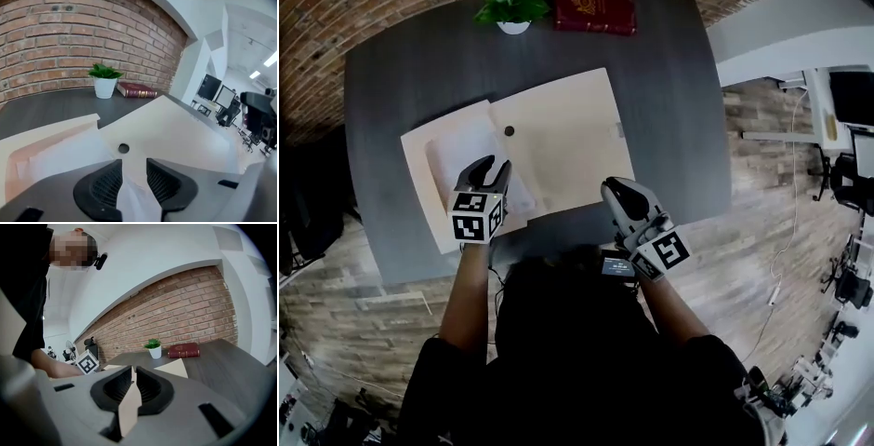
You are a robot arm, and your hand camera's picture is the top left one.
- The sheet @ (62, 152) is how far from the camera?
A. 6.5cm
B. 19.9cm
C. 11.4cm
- C.
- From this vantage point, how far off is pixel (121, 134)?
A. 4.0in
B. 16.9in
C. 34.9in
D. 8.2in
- D.
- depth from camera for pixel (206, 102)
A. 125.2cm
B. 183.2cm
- A.
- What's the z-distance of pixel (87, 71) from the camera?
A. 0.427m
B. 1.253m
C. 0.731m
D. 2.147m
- A.
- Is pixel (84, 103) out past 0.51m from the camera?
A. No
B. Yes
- A.
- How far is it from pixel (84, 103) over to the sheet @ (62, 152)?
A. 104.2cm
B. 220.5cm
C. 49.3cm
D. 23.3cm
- D.
